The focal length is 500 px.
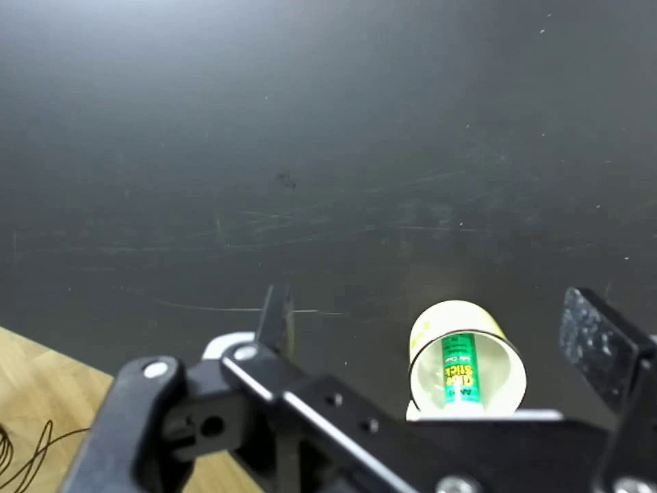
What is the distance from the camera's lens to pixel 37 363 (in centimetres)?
145.8

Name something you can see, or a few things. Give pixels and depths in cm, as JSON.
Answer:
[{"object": "green-and-yellow cylindrical glue stick", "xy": [461, 370], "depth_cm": 41.6}]

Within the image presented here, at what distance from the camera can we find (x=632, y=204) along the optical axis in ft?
1.448

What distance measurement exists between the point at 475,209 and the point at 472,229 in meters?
0.019

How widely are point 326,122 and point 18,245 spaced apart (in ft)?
1.131

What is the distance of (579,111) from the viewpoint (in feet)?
1.406

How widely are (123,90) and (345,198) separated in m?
0.230

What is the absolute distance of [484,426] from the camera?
9.4 cm

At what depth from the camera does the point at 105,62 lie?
0.468 metres

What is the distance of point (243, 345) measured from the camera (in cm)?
11.6

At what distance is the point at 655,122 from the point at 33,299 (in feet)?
2.042

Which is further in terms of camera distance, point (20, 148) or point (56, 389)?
point (56, 389)

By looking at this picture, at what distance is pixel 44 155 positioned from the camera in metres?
0.497

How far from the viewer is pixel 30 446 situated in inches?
59.58

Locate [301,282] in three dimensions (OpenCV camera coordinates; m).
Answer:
(-0.027, 0.036, 0.495)

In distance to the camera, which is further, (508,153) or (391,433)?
(508,153)

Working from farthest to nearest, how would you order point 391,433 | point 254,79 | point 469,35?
point 254,79 → point 469,35 → point 391,433

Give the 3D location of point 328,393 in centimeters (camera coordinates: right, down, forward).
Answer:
(0.0, 2.7, 9.4)
